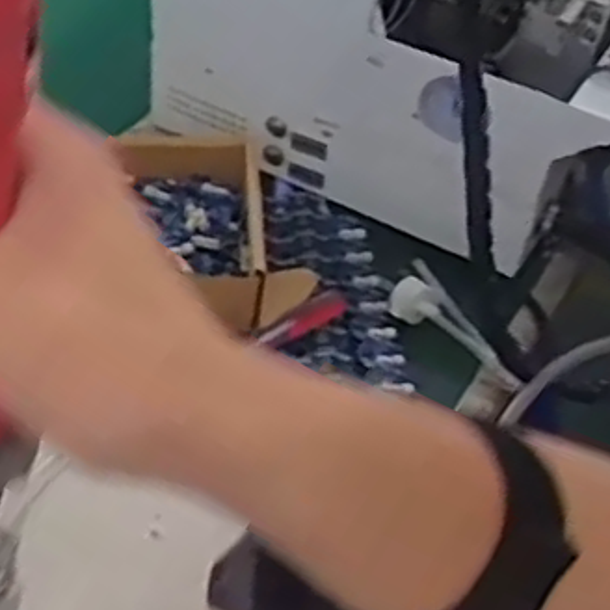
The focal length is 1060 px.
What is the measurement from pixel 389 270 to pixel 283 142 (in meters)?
0.123

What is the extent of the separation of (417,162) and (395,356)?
0.436 feet

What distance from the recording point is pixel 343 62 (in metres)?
0.692

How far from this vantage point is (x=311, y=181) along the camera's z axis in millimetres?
773

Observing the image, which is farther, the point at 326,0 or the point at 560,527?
the point at 326,0

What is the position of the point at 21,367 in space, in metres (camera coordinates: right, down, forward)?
(-0.064, 0.014, 0.238)

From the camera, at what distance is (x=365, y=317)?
0.692 m

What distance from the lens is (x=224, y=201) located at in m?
0.713

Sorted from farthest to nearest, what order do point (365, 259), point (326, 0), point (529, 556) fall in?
point (365, 259)
point (326, 0)
point (529, 556)

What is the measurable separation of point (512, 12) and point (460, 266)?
17.5 centimetres

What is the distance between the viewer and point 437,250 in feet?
2.480

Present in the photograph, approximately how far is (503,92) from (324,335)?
0.183 m

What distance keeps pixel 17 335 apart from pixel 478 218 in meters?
0.336

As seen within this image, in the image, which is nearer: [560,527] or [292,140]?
[560,527]

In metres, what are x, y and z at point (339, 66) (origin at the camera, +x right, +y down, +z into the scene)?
(0.023, -0.157, 0.696)

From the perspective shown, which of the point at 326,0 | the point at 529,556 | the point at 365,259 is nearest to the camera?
the point at 529,556

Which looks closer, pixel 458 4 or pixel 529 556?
pixel 529 556

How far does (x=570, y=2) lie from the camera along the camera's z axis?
65.4cm

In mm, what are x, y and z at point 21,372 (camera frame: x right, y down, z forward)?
(-65, 16, 239)

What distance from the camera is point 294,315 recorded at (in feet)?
2.189

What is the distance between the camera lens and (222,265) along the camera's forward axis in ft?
2.236

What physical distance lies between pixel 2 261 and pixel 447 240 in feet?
1.779

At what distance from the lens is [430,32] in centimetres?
74.8
